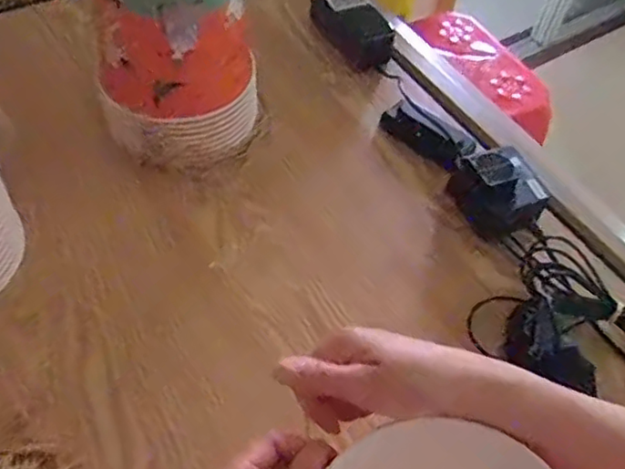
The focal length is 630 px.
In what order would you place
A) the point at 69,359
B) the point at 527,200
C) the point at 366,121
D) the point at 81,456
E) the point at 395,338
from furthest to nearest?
the point at 366,121 > the point at 527,200 > the point at 69,359 > the point at 81,456 > the point at 395,338

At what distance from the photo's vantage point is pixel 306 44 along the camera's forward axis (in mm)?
803

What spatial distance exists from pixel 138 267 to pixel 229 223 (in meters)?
0.10

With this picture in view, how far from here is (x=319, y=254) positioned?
637 mm

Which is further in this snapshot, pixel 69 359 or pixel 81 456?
pixel 69 359

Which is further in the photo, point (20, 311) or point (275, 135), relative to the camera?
point (275, 135)

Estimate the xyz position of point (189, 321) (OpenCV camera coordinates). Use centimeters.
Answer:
(-11.2, 7.9, 57.5)

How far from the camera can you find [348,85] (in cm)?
74.2

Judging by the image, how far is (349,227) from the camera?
2.160 ft

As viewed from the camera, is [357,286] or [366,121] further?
[366,121]

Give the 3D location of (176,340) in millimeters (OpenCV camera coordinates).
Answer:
(-121, 94, 563)

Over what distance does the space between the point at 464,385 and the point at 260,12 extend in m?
0.66

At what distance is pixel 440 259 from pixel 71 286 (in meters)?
0.36

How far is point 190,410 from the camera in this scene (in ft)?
1.71

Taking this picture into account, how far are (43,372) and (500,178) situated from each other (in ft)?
1.51

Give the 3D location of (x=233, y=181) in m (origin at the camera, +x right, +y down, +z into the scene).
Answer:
(-0.084, -0.057, 0.672)

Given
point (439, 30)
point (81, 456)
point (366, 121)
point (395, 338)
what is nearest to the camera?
point (395, 338)

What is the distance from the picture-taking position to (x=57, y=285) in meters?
0.59

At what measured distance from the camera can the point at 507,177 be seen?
0.63 metres

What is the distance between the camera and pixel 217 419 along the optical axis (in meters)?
0.51

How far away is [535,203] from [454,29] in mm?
607

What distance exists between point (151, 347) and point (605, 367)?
40.5 centimetres

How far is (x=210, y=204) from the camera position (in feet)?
2.12
